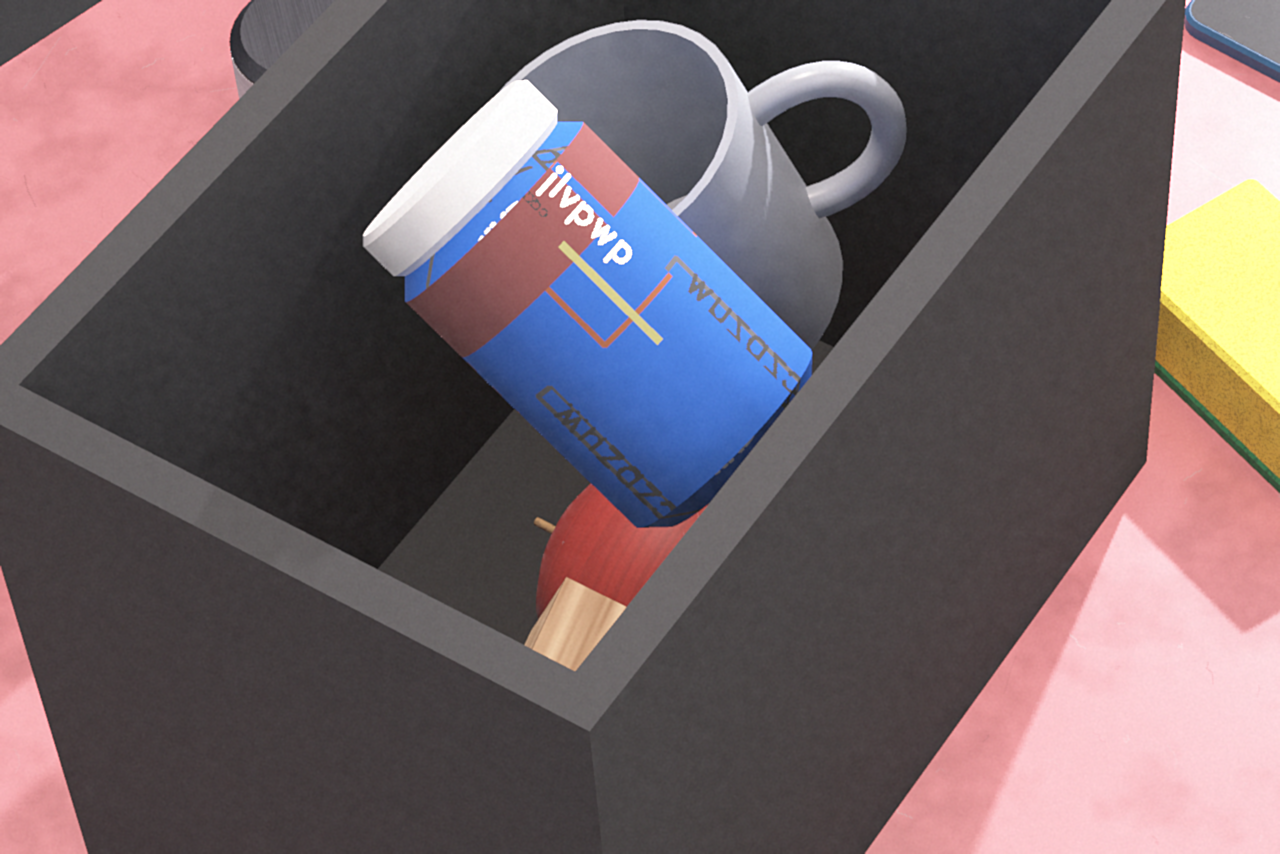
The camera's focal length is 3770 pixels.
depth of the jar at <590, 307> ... 968 mm
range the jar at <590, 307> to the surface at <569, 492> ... 259 mm
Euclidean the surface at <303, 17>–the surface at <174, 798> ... 258 mm
